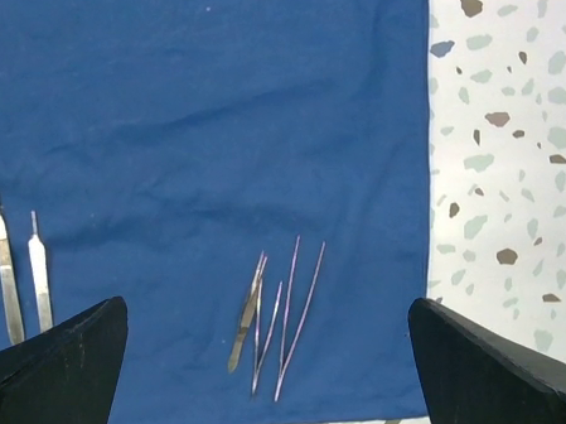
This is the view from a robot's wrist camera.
From the surface at [149, 130] to the surface at [283, 297] it is 16.0 centimeters.
The actual distance between the surface at [552, 99] and the surface at [141, 121] is close to 32.5 centimeters.
A straight line from the surface at [501, 54] to the surface at [66, 27] would be 32.4 centimeters long.
The depth at the surface at [149, 130] is 35.8 centimeters.
In camera coordinates, the surface at [141, 121] has a depth of 35.7 centimeters.
Checking the surface at [66, 27] against the surface at [552, 99], the one with less depth is the surface at [66, 27].
The range from the camera to the surface at [160, 307] is 37.4 centimeters.
Along the camera's viewing axis, the surface at [501, 54] is 40.1 centimeters out.
